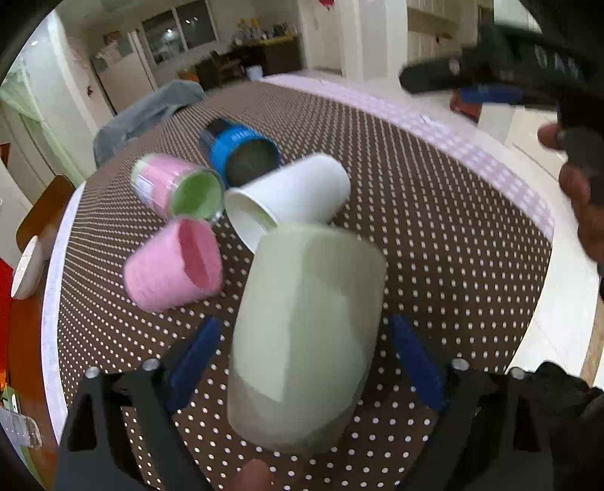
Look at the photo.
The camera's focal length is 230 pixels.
Which is at a greater distance from the camera, the surface at <419, 313> or the surface at <341, 127>? Reply in plain English. Between the surface at <419, 313> and the surface at <341, 127>, the more distant from the lens is the surface at <341, 127>.
Which is at a greater distance from the camera, the surface at <177, 316> or the surface at <193, 370>? Reply in plain English. Between the surface at <177, 316> and the surface at <193, 370>, the more distant from the lens is the surface at <177, 316>.
Which is at a greater distance from the camera, the surface at <296, 379> or the surface at <492, 331>? Reply in plain English. Between the surface at <296, 379> and the surface at <492, 331>, the more distant from the lens is the surface at <492, 331>.
